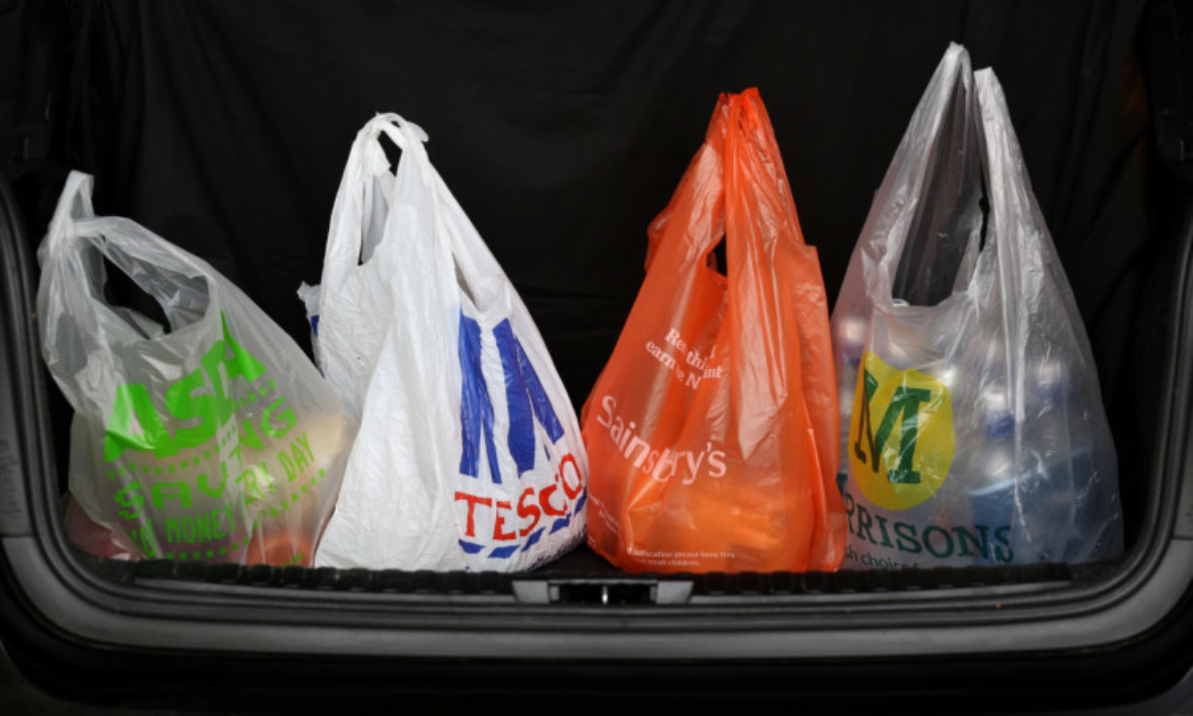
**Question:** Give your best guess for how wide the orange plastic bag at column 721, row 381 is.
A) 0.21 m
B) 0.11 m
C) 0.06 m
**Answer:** A

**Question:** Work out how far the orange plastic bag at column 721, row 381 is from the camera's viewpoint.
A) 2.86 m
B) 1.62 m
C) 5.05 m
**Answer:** B

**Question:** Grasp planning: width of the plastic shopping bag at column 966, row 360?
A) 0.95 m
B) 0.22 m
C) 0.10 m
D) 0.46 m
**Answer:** B

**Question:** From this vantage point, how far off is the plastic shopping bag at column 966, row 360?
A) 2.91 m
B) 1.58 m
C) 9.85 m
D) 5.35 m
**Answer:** B

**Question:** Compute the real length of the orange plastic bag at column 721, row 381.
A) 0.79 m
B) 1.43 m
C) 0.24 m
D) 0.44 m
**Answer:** D

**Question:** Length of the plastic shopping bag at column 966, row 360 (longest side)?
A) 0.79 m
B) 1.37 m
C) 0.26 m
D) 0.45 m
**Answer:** D

